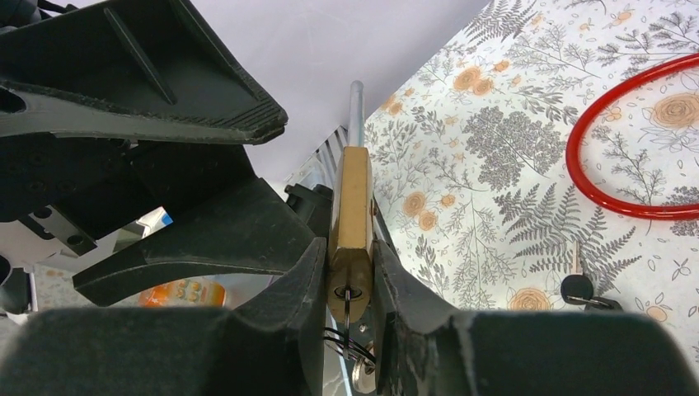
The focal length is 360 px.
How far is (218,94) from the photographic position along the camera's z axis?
0.356ft

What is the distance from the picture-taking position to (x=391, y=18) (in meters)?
0.642

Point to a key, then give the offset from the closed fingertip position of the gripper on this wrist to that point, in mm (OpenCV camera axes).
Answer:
(346, 304), offset (-1, 17, -27)

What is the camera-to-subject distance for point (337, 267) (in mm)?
113

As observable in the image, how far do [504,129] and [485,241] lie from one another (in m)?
0.158

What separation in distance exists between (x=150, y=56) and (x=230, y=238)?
0.081 m

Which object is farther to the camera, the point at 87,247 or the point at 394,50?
the point at 394,50

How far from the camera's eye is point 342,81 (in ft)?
2.307

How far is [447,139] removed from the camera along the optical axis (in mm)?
532

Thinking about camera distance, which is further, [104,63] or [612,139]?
[612,139]

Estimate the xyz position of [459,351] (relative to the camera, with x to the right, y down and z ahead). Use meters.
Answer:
(0.013, 0.018, 0.043)

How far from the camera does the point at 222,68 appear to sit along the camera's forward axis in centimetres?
11.6

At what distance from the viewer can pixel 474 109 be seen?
20.60 inches

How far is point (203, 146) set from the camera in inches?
6.83

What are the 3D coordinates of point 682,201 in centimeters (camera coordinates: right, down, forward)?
(28.7, 0.0, 30.7)

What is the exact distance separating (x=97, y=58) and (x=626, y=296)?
39.6cm

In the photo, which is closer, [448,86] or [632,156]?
[632,156]

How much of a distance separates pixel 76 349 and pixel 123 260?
0.158 m
